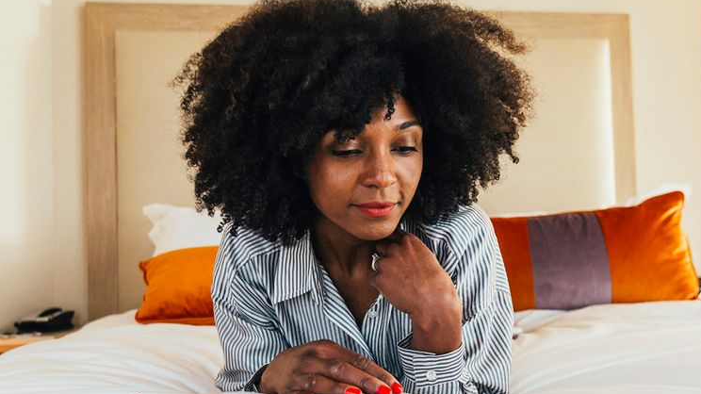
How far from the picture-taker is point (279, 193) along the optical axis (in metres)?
1.35

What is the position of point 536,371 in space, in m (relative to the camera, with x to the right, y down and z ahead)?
(0.35, 0.33, 1.43)

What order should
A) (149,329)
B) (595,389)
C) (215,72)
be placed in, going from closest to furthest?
(595,389)
(215,72)
(149,329)

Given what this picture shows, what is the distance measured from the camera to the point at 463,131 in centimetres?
134

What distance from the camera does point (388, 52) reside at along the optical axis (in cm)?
128

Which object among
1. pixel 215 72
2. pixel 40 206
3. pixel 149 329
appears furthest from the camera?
pixel 40 206

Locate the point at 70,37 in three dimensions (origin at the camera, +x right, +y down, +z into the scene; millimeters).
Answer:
(-1110, -632, 3044)

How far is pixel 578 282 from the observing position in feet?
7.31

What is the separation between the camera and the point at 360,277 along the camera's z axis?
4.41 ft

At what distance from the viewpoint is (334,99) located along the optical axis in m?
1.18

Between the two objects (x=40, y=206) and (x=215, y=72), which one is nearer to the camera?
(x=215, y=72)

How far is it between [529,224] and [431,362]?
4.02 ft

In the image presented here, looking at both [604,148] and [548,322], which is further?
[604,148]

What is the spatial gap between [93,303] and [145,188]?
1.60 ft

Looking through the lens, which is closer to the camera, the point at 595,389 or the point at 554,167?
the point at 595,389

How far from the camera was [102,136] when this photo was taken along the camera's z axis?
9.81 feet

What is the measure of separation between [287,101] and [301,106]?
0.11ft

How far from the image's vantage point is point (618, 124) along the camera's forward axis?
3173 mm

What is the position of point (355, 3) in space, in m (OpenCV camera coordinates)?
(0.01, -0.34, 1.37)

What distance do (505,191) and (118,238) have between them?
1553mm

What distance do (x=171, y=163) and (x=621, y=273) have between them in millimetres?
1723

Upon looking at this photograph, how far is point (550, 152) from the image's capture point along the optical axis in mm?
3133

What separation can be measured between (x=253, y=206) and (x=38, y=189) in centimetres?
193
